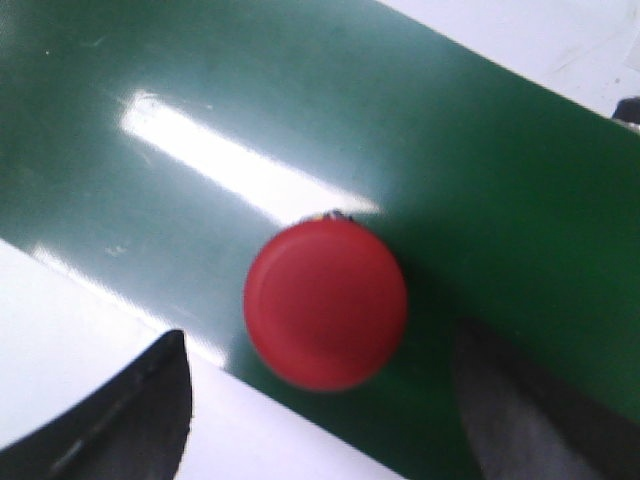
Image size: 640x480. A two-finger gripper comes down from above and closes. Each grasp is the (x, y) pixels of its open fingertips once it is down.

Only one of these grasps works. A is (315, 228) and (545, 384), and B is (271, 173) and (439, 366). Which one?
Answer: B

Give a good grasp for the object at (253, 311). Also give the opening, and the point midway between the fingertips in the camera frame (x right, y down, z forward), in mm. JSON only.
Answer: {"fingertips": [[232, 249], [429, 331]], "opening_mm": 65, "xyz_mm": [4, 19, 150]}

